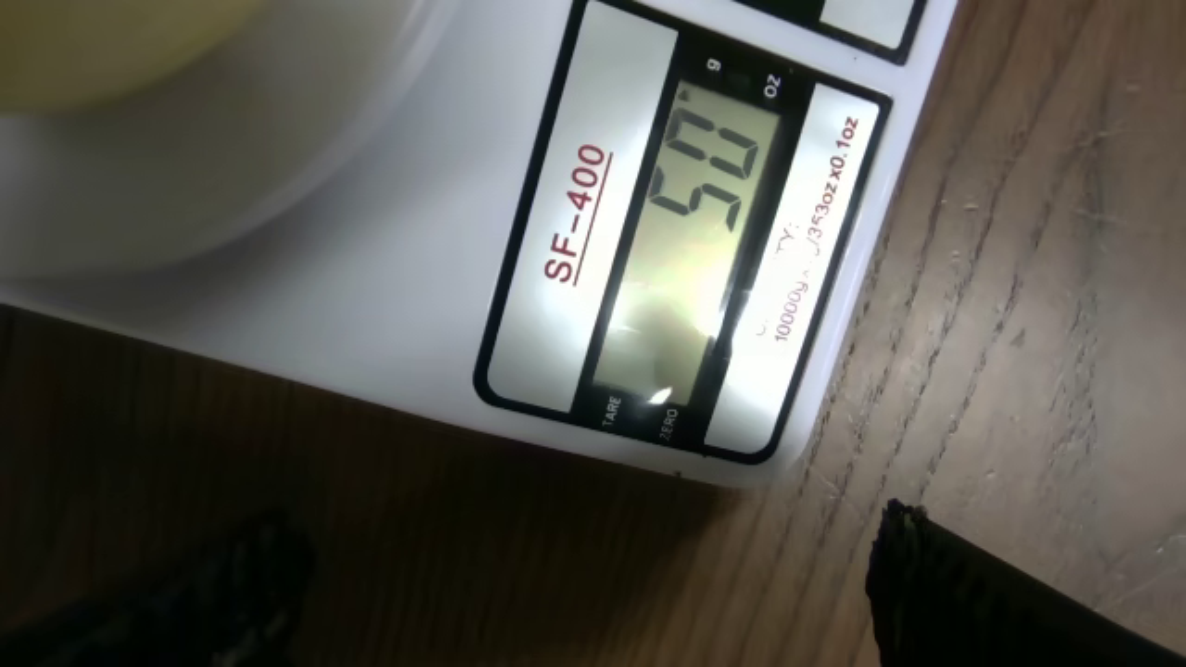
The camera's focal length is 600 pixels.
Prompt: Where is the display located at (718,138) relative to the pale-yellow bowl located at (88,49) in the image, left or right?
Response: right

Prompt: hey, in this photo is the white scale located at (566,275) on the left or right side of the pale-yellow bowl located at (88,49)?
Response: right

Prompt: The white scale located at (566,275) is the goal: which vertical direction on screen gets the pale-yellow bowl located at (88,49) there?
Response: down

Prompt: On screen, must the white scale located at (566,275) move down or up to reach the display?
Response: up

